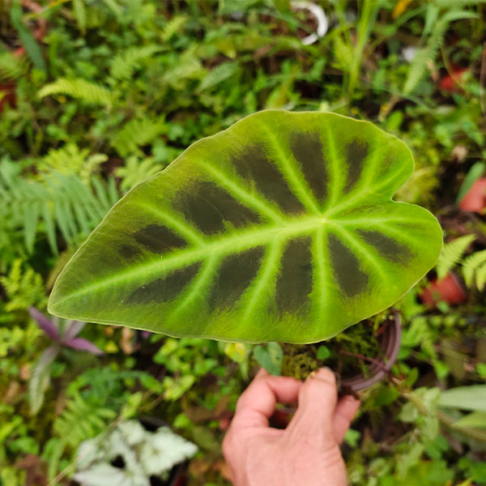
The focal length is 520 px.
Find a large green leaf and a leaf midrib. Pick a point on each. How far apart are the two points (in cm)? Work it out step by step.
Large green leaf: pixel (257, 237), depth ≈ 35.8 cm
Leaf midrib: pixel (211, 248), depth ≈ 34.8 cm
Gap in the image plane ≈ 3.2 cm
Depth gap = 35.8 - 34.8 = 1.0 cm
Straight-line distance = √(gap in the image plane² + depth gap²) = √(3.2² + 1.0²) = 3.4 cm
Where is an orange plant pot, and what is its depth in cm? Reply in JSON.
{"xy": [444, 292], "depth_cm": 61.2}
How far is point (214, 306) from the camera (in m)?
0.338
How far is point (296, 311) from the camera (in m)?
0.342
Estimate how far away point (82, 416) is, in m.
0.560
